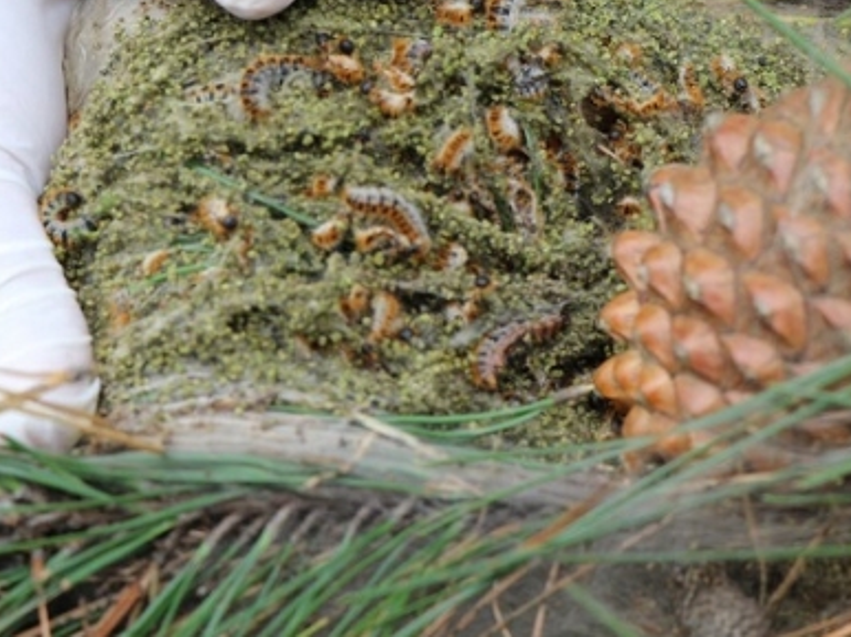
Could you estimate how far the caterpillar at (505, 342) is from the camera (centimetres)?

46.0 centimetres.

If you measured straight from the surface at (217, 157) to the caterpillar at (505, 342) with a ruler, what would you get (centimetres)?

7.7 centimetres.

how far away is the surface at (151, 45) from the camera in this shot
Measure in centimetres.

51.8 centimetres.

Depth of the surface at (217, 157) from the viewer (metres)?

0.486 metres.

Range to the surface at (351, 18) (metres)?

0.515 metres.

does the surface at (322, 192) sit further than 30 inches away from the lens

No.

